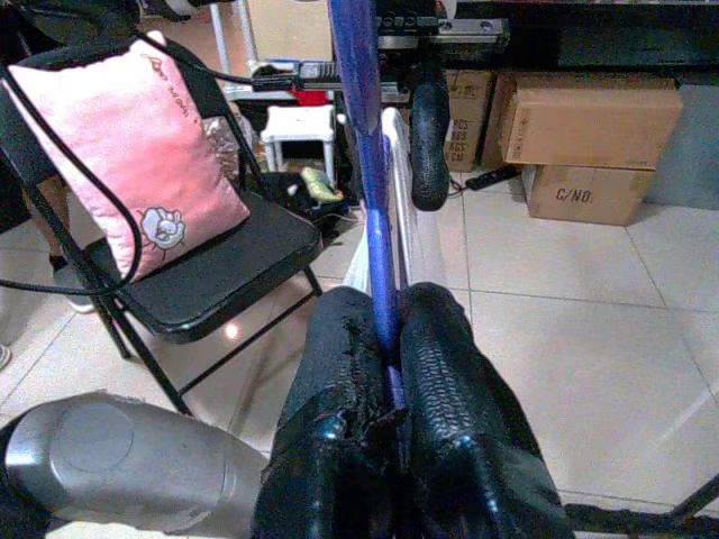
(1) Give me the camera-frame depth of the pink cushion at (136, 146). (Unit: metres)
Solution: It's roughly 0.790 m from the lens.
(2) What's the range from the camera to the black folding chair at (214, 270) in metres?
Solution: Around 0.860 m.
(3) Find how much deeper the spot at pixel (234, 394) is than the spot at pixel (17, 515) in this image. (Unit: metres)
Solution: Just about 0.805 m.
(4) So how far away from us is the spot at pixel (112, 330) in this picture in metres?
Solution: It's roughly 1.082 m from the lens.
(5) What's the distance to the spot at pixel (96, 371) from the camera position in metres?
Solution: That's 1.152 m.
